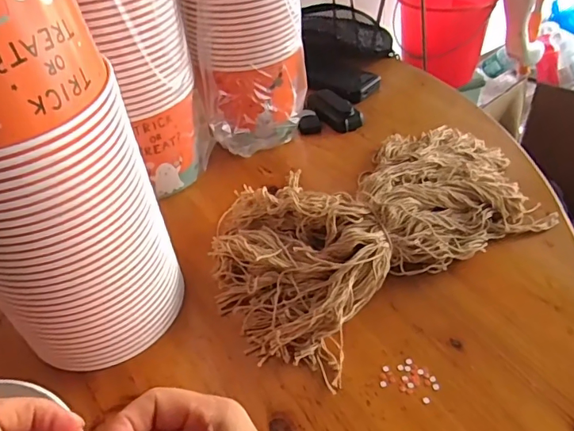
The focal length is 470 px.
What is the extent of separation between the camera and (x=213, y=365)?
452mm

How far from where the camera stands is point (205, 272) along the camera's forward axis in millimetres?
544

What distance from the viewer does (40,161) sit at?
36.0cm

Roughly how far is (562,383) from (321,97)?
518 millimetres

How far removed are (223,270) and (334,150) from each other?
0.941 ft

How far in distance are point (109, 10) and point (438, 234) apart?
0.406 metres

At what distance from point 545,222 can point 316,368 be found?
0.326 m

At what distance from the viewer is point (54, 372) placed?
1.489 feet

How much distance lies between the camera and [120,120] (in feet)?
1.343

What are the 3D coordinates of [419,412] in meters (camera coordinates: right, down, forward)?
(0.112, 0.167, 0.401)

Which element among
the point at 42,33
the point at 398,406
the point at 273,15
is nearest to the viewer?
the point at 42,33

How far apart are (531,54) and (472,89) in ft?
0.679

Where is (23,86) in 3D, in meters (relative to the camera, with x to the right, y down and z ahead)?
(-0.161, -0.079, 0.288)

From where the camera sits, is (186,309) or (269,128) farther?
(269,128)

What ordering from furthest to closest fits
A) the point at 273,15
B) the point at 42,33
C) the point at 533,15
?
the point at 533,15 → the point at 273,15 → the point at 42,33

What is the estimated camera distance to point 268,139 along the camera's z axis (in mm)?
693

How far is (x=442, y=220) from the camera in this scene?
1.695 feet

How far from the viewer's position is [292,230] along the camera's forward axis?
1.673 feet

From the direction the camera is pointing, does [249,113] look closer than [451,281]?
No

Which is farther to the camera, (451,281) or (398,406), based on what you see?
(451,281)

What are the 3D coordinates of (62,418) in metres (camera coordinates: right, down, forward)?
(-0.109, 0.099, 0.229)

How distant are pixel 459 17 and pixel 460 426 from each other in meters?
1.386

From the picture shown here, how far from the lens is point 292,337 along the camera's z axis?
443mm
